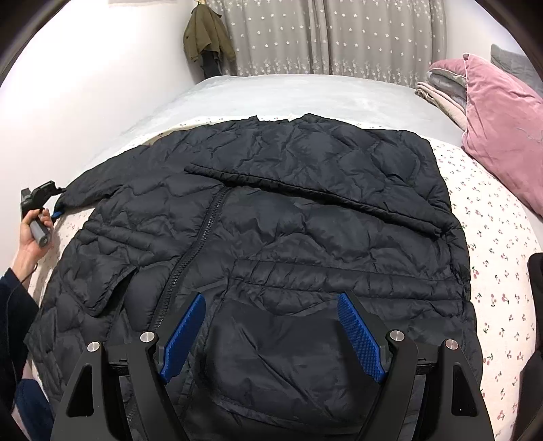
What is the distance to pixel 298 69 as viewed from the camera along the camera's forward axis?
1658 millimetres

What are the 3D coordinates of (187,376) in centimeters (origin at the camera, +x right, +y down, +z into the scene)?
(-5.8, 9.7, 11.0)

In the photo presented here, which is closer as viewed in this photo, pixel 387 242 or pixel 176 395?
pixel 176 395

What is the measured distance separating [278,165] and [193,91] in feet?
3.852

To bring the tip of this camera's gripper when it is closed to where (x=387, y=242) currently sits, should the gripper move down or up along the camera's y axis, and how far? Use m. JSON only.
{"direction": "up", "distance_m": 0.030}

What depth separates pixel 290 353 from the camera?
11.5 cm

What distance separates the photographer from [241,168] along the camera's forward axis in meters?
0.262

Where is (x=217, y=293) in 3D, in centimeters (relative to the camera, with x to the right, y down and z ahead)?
(-4.7, 5.0, 17.1)

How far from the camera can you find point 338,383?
0.097 m

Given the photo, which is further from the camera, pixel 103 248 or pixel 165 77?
pixel 165 77

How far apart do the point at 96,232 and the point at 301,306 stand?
0.334m

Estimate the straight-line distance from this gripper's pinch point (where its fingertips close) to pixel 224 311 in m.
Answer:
0.043

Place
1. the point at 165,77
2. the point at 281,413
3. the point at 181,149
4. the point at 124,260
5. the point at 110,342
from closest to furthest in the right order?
1. the point at 281,413
2. the point at 110,342
3. the point at 124,260
4. the point at 181,149
5. the point at 165,77

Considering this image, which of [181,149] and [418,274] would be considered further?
[181,149]

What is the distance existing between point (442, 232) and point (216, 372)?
0.258 metres

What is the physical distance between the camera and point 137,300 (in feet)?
0.532

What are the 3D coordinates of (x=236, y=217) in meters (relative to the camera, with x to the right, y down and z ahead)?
(-0.039, -0.019, 0.228)

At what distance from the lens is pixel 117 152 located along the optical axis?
53.2cm

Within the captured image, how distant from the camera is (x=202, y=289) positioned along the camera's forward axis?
174mm

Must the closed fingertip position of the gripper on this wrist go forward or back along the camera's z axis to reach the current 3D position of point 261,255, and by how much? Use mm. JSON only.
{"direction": "forward", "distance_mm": 68}

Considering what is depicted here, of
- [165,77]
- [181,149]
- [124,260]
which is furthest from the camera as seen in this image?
[165,77]

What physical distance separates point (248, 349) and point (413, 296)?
147 mm

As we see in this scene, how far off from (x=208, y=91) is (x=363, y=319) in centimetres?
123.0

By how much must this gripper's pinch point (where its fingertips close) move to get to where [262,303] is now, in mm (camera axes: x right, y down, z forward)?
(-9, 20, 38)

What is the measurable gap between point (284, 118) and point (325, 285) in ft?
1.465

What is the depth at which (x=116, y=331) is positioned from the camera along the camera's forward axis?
145 millimetres

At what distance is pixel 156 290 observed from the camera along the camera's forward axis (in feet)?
0.561
